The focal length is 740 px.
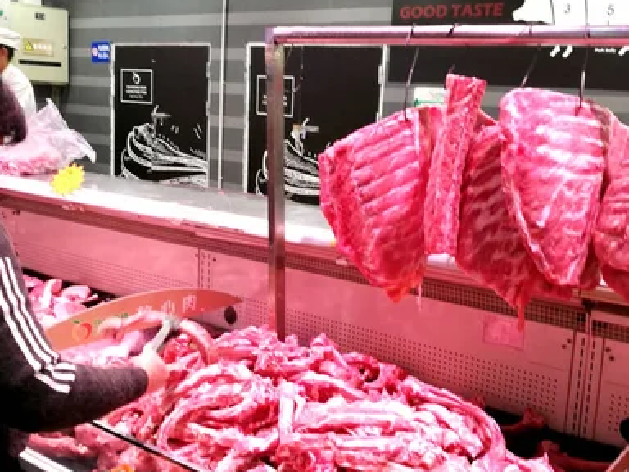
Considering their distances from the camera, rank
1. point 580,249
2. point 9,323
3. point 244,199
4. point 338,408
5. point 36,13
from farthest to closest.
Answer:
point 36,13 > point 244,199 > point 338,408 > point 580,249 > point 9,323

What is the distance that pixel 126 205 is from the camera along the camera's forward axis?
315 centimetres

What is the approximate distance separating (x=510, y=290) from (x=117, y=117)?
7526mm

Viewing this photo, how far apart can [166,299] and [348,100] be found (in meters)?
4.38

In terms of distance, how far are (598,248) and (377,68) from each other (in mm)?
4987

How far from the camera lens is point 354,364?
243cm

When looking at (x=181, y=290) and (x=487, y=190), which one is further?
(x=181, y=290)

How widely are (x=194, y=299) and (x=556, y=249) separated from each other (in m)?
1.42

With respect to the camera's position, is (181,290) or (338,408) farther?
(181,290)

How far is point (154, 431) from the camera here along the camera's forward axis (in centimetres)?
219

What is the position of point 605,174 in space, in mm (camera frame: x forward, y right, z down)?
(1765, 701, -148)

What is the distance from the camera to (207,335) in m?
2.50

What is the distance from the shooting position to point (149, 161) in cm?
844

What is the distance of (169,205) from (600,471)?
2.09 meters

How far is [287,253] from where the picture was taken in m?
2.67

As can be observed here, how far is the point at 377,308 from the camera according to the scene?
2.48 meters

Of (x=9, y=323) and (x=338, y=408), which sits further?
(x=338, y=408)

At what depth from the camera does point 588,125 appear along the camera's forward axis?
5.86ft

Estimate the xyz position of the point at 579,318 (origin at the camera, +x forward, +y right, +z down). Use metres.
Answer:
(2.06, 0.75, 0.23)

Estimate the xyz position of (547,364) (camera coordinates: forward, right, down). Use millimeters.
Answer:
(2129, 680, 375)

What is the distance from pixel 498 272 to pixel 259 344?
0.95m

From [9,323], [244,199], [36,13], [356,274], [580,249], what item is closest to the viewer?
[9,323]

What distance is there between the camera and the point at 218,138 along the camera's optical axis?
7735 millimetres
